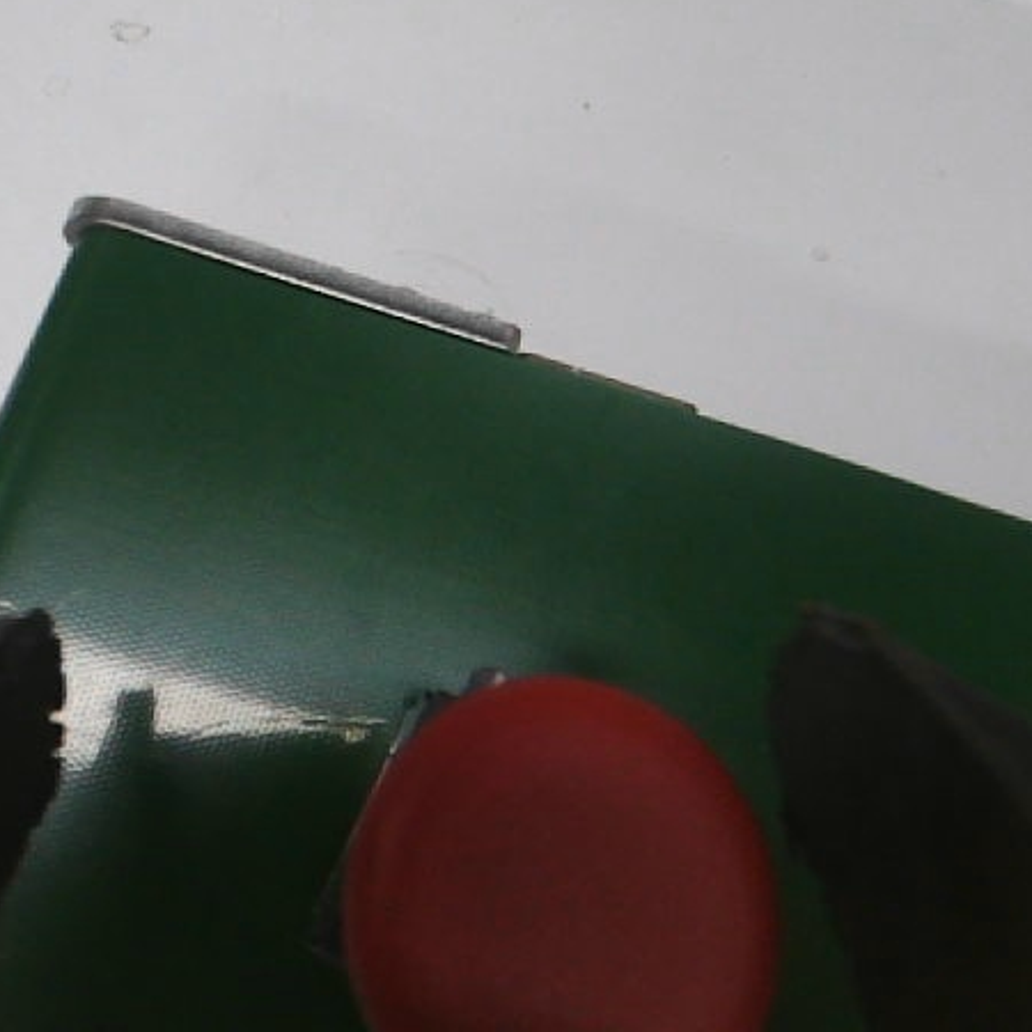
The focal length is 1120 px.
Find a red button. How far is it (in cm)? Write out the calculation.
Pixel: (556, 865)
Edge pixels: (349, 854), (767, 854)
Size in pixels = 767 - 349 = 418 px
True size ≈ 4.2 cm
Depth = focal length · true size / size in pixels = 1120 · 4.2 / 418 = 11.3 cm
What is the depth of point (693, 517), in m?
0.189
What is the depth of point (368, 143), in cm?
28.0
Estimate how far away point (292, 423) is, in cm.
18.5
